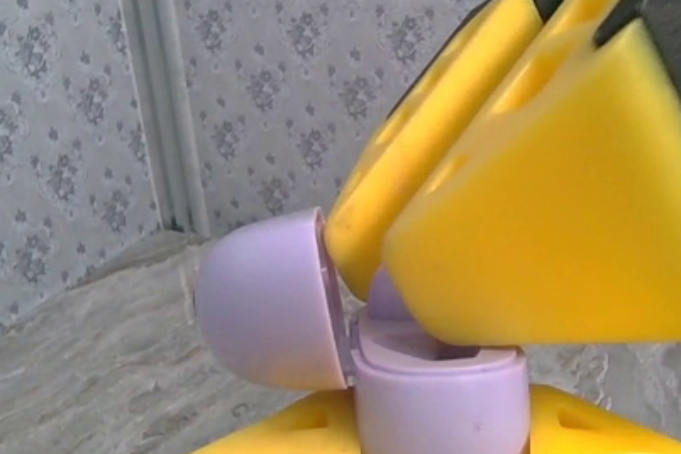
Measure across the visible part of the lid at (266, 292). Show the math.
Real size ≈ 1.9 cm
Opposite edges: (256, 223), (281, 386)
Apparent size = sqrt((281 - 256)^2 + (386 - 223)^2) = 165 px
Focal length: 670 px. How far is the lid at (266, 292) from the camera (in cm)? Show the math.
Distance = focal length * real size / apparent size = 670 * 1.9 / 165 = 7.7 cm
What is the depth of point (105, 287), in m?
0.668
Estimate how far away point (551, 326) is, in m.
0.072
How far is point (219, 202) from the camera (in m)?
0.836
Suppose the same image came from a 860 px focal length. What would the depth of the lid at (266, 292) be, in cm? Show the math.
Distance = focal length * real size / apparent size = 860 * 1.9 / 165 = 9.9 cm
